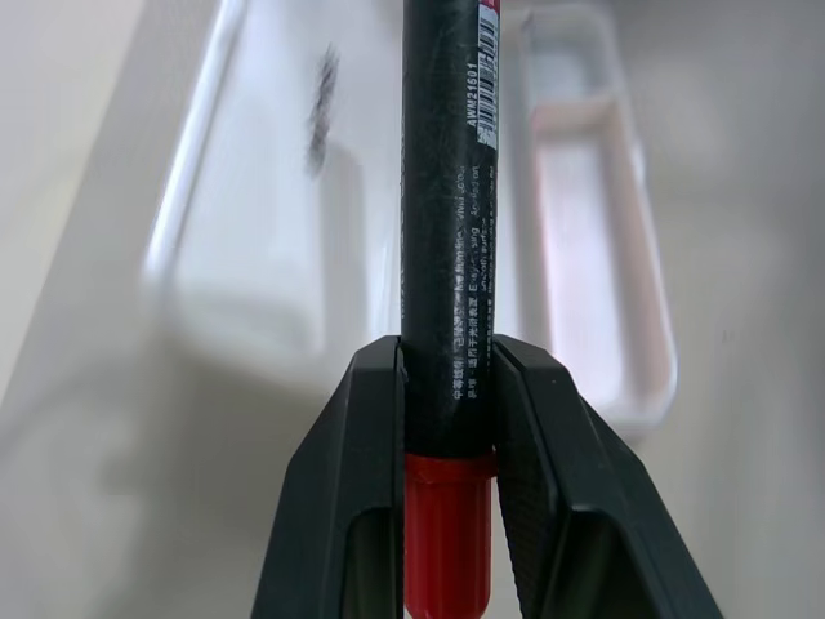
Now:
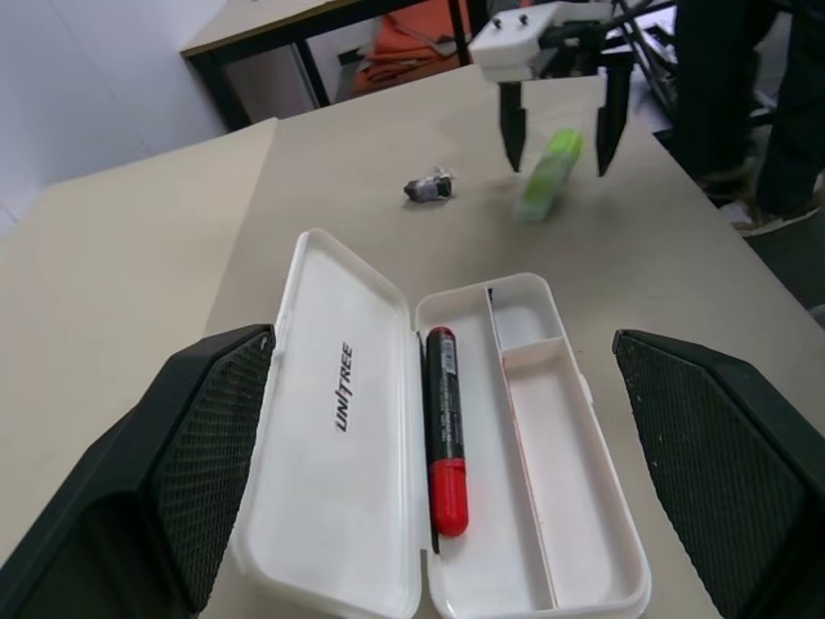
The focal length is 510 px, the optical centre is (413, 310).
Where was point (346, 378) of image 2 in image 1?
[329, 110]
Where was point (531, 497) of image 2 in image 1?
[544, 285]
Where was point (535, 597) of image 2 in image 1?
hidden
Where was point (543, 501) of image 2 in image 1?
[557, 290]
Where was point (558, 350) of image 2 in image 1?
[605, 113]
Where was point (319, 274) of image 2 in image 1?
out of view
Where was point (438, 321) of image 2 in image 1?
hidden
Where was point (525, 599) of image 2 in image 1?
hidden
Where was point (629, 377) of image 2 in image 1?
on the gripper
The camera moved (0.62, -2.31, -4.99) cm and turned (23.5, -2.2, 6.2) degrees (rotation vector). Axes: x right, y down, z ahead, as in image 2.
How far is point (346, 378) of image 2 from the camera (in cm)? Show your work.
Match in image 1: (329, 110)
Lens distortion: small
Without the rotation = (329, 110) rotated by (-23.5, 2.2, -6.2) degrees = (345, 337)
Shift in y = 337 - 378 = -41 px
Pixels from centre = 337 - 310 = 27 px
Depth = (focal length · move down - pixels from centre · move ahead) / shift = (510 · (-2.31) - 27 · (-4.99)) / (-41) = (-1178.1 - (-134.73)) / (-41) = -1043.37 / (-41) = 25.4 cm
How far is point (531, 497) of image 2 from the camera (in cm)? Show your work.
Match in image 1: (544, 285)
Lens distortion: small
Without the rotation = (544, 285) rotated by (-23.5, 2.2, -6.2) degrees = (582, 486)
Shift in x = 582 - 531 = 51 px
Pixels from centre = 582 - 413 = 169 px
Depth = (focal length · move right - pixels from centre · move ahead) / shift = (510 · 0.62 - 169 · (-4.99)) / 51 = (316.2 - (-843.31)) / 51 = 1159.51 / 51 = 22.7 cm
